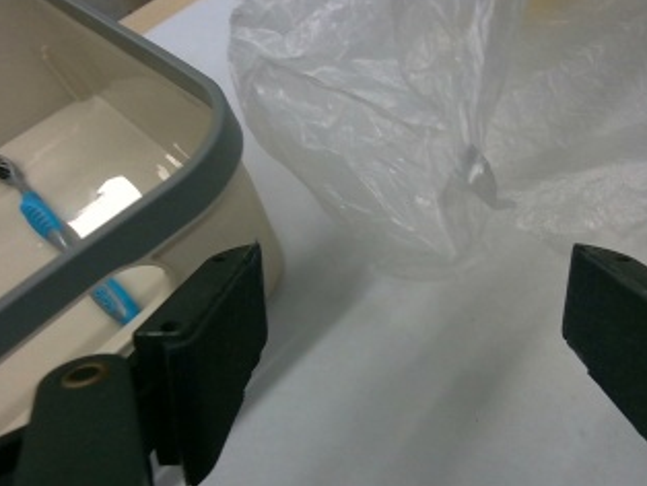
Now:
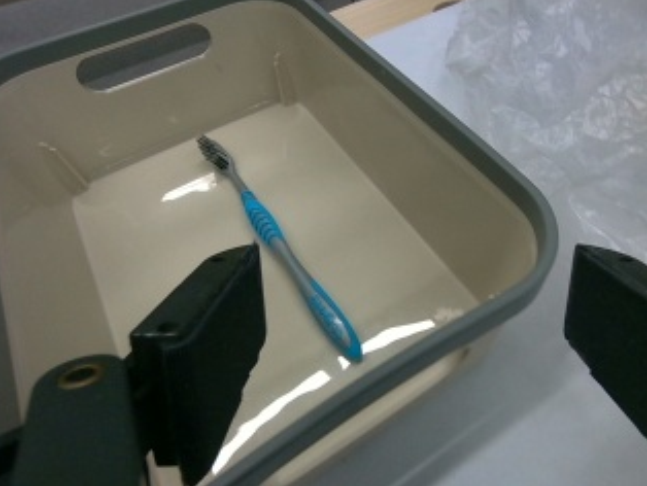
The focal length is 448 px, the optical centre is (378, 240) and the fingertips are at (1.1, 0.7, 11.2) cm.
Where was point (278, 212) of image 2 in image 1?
[64, 206]
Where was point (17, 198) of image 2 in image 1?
out of view
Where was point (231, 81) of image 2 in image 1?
[7, 89]
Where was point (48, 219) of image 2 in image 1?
out of view
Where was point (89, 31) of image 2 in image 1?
out of view
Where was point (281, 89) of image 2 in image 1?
[66, 84]
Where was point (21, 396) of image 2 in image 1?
out of view
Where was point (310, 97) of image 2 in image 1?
[103, 88]
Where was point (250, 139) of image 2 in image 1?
[42, 142]
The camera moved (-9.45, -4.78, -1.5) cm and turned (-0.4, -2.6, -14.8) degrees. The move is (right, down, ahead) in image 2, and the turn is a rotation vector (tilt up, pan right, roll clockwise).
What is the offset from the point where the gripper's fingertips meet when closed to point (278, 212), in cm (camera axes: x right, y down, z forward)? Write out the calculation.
Same point in image 1: (64, 206)
Lens distortion: small
Without the rotation = (64, 206) rotated by (0.4, 2.6, 14.8) degrees = (112, 130)
Disparity in x = 112 − 278 = -166 px
Pixels from centre = 112 − 378 = -266 px
Depth = (focal length × move right − pixels from centre × move ahead) ÷ disparity = (448 × (-9.45) − (-266) × (-1.5)) ÷ (-166) = (-4233.6 − 399) ÷ (-166) = -4632.6 ÷ (-166) = 27.9 cm
Right of the camera = (x − centre x) × depth ÷ focal length = (278 − 378) × 27.9 ÷ 448 = -6.2 cm
Down from the camera = (y − centre y) × depth ÷ focal length = (212 − 240) × 27.9 ÷ 448 = -1.7 cm
Offset = (right, down, depth) − fingertips = (-6.2, -1.7, 27.9) − (1.1, 0.7, 11.2) = (-7.3, -2.4, 16.7) cm
Is that point where the fingertips would close? no
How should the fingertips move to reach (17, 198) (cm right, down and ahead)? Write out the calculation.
Same point in image 1: out of view, so can't triangulate
Depth ≈ 22.3 cm
Right of the camera ≈ -18.2 cm
Down from the camera ≈ -2.1 cm
Offset = (right, down, depth) − fingertips = (-18.2, -2.1, 22.3) − (1.1, 0.7, 11.2) = (-19.3, -2.8, 11.1) cm
Is that point where the fingertips would close? no
